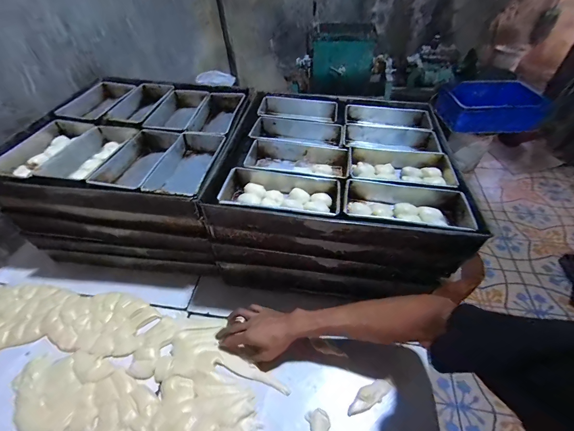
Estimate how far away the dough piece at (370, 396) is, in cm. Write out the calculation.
Edges: (347, 411), (392, 381)
Actual span ~ 9.7 cm
Span in pixels = sqrt((392 - 347)**2 + (411 - 381)**2) = 54 px
Focal length ~ 280 px
Distance = focal length * actual span / span in pixels = 280 * 9.7 / 54 = 50.3 cm
